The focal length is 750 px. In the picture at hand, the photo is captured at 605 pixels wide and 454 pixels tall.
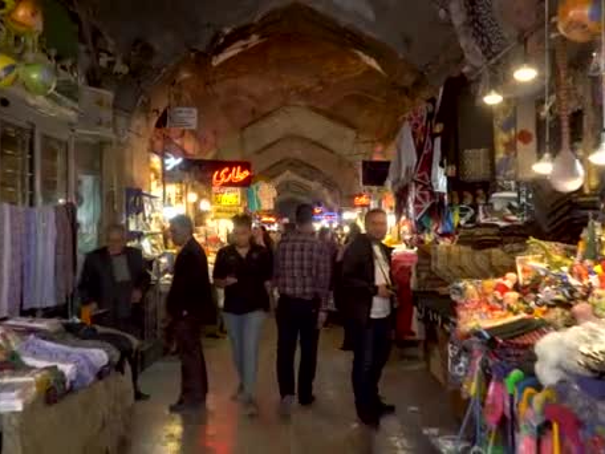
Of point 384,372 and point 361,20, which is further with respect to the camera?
point 361,20

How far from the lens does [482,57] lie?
707 centimetres

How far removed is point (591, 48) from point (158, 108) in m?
7.72

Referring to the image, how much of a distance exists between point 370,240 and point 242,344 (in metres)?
1.45

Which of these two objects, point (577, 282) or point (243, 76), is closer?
point (577, 282)

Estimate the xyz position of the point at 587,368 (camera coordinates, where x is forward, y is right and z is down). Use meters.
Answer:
(2.67, 1.03, 0.51)

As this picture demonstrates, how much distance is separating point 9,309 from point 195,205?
37.8ft

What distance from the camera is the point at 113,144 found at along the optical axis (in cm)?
938

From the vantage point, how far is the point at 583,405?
2.67 metres

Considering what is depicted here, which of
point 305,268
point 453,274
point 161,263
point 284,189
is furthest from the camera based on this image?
point 284,189

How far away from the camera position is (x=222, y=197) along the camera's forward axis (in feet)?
63.1

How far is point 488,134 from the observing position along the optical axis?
7.47m

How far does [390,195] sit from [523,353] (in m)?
11.2

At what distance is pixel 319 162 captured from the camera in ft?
81.2

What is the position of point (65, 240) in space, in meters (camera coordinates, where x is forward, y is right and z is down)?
(6.84, -2.13, 0.13)

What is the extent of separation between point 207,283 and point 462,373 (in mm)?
2576

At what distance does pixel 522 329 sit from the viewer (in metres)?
4.06

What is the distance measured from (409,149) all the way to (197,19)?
362 centimetres

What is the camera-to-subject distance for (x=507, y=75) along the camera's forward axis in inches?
255

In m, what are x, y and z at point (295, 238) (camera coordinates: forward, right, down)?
(6.44, -0.06, 0.10)

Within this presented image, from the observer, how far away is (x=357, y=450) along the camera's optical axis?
17.3 feet

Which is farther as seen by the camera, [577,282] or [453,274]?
[453,274]

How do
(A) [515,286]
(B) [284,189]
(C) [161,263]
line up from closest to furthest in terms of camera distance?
1. (A) [515,286]
2. (C) [161,263]
3. (B) [284,189]
